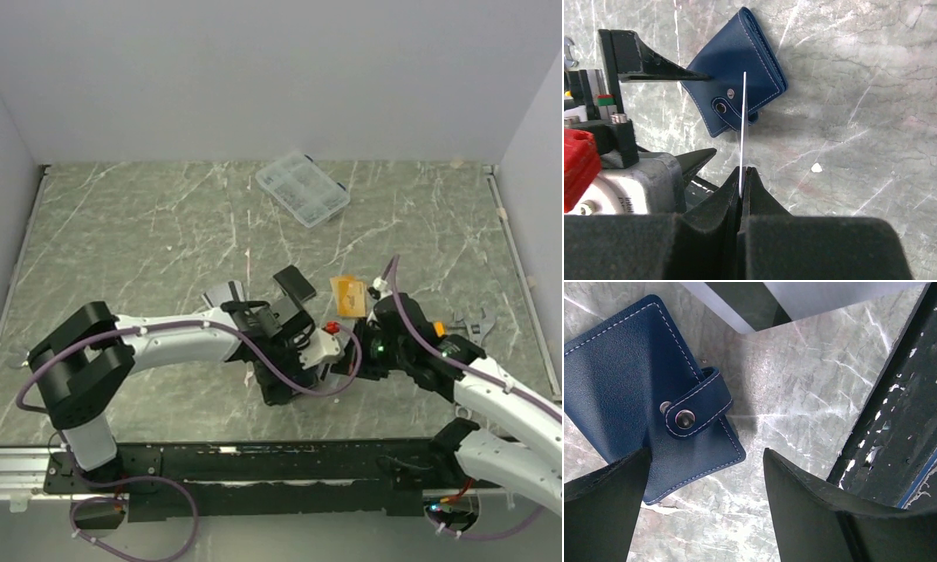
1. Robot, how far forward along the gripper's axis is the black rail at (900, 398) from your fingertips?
roughly 4 cm
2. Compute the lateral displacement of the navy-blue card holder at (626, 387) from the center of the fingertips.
left 4 cm
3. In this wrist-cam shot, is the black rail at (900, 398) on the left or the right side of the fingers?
right
